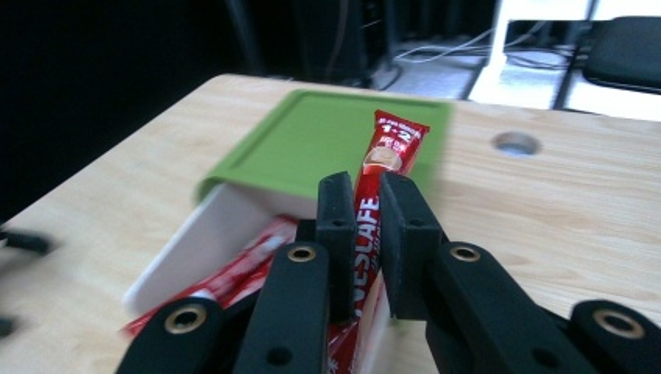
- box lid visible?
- Yes.
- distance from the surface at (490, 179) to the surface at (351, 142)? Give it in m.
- Around 0.199 m.
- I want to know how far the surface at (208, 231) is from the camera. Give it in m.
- Around 0.229 m.
